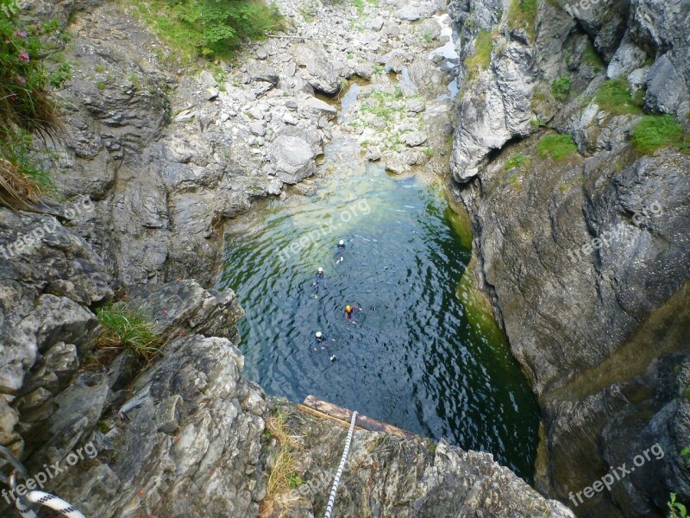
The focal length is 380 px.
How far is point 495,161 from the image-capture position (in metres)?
20.7

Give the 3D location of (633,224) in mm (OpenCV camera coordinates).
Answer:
(9059, -1097, 11781)

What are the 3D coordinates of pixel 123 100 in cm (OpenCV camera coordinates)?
(-1191, -852, 2020)

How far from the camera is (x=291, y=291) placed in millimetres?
18016

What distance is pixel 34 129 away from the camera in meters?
6.41

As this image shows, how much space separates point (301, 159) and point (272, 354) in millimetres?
13661

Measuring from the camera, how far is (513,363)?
14.9m

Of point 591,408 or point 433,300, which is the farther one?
point 433,300

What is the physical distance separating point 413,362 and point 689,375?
8.45 m

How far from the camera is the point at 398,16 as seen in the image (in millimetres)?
41375

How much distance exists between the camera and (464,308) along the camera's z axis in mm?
17375

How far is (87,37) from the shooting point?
2162 centimetres

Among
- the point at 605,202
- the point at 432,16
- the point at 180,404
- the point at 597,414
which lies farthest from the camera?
the point at 432,16

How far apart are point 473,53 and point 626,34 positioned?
404 inches

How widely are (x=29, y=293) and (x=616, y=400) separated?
13597mm

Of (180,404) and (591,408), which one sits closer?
(180,404)

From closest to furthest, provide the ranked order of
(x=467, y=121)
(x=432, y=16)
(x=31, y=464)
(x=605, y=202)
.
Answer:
(x=31, y=464) < (x=605, y=202) < (x=467, y=121) < (x=432, y=16)

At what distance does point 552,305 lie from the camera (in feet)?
46.0

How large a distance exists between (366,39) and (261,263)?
28579 mm

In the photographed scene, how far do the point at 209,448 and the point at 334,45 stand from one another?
36218 millimetres

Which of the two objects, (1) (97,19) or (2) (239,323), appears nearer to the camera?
(2) (239,323)

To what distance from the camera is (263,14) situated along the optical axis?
99.7ft

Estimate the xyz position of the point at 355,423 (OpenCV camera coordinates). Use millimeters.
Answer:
(276, 4205, 9602)
